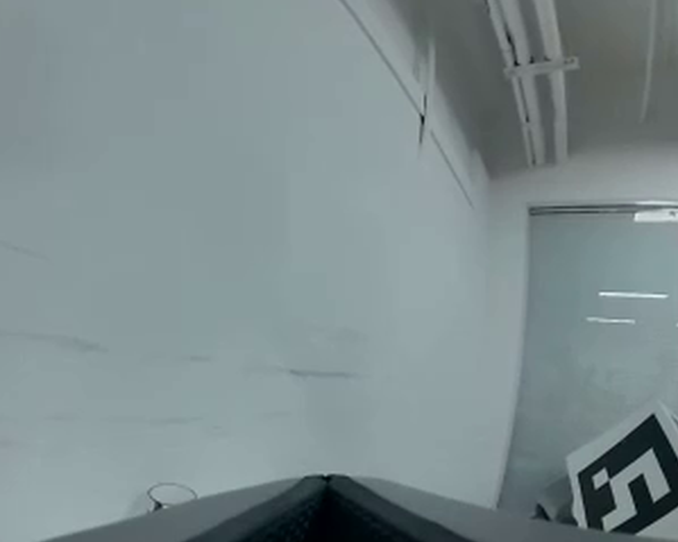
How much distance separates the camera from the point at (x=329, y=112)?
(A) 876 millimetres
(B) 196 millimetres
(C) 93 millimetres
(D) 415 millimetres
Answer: A
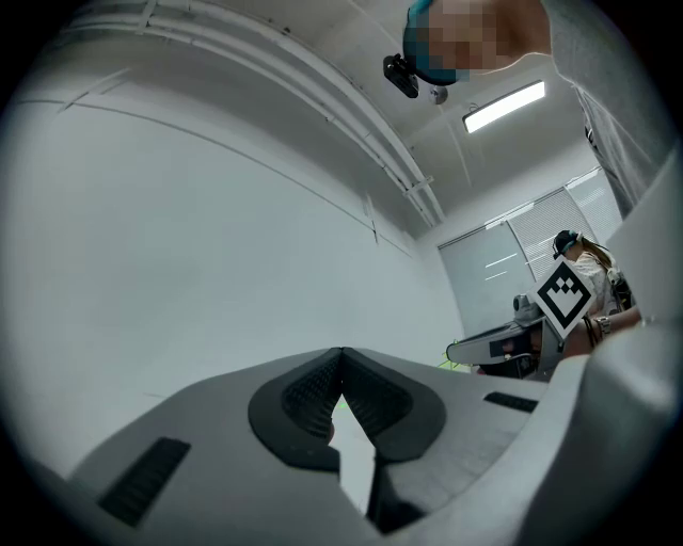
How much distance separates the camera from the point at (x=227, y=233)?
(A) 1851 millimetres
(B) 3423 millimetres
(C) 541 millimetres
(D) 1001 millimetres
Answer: C
